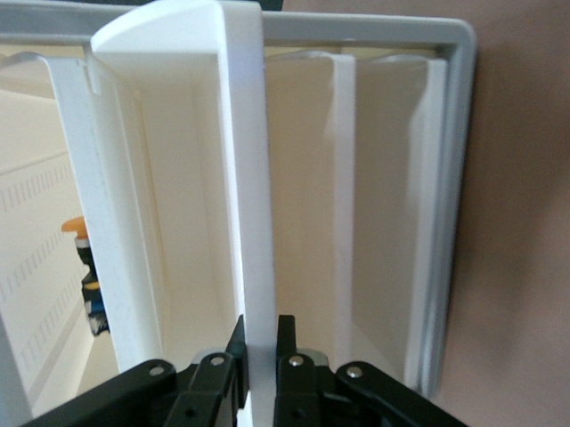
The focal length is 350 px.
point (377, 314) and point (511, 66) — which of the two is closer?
point (511, 66)

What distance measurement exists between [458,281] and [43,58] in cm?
27.6

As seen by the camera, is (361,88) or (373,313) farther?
(373,313)

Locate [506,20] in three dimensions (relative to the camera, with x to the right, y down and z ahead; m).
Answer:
(0.123, -0.110, 0.192)

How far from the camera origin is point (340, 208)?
20.6 cm

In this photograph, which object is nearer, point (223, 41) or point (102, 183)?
point (223, 41)

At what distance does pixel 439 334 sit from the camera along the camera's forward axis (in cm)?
26.3

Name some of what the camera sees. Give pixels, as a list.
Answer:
- orange-capped switch (82, 233)

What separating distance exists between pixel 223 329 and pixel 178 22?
0.897ft

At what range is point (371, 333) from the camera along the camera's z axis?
32.3 cm

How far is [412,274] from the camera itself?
259 mm

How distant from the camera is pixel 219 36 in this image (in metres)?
0.106

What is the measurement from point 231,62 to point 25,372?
0.232m

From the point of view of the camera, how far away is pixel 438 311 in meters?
0.256

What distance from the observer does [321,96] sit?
19.9 cm

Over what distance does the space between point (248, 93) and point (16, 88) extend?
0.684 feet

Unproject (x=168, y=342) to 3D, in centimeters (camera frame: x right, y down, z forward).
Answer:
(-10.5, 11.1, 30.4)

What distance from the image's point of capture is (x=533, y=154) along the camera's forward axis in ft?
0.607
